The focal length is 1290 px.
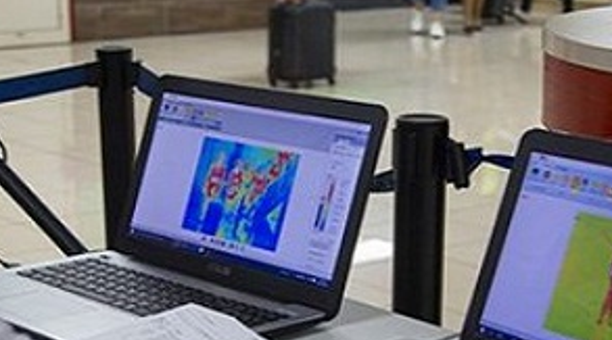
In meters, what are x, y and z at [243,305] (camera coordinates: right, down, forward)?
(-0.08, 0.17, 1.63)

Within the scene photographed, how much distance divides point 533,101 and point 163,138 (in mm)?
4977

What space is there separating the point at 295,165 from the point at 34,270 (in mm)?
461

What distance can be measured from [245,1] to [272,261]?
28.7 feet

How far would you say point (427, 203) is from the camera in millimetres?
1880

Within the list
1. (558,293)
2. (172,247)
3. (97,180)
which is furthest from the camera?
(97,180)

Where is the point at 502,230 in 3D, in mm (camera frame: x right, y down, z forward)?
(214, 66, 1425)

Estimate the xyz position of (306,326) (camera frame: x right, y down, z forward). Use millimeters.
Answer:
(0, 192, 1587)

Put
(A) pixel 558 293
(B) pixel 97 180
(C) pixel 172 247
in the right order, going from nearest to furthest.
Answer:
(A) pixel 558 293 → (C) pixel 172 247 → (B) pixel 97 180

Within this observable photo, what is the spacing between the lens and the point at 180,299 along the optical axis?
1.68 meters

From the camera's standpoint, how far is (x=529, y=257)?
4.57 feet

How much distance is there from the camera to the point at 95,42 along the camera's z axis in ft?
30.9

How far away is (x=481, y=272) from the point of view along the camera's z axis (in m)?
1.44

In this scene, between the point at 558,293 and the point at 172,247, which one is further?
the point at 172,247

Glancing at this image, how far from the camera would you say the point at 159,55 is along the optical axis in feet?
28.4

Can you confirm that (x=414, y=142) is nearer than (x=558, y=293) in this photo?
No

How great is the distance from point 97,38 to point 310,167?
26.4 feet

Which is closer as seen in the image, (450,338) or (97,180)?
(450,338)

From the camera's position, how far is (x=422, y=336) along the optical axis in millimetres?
1577

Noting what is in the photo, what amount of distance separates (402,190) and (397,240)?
0.08 meters

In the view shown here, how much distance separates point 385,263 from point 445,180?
2033mm

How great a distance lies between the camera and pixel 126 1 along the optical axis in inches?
377

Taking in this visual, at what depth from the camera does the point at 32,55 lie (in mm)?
8628
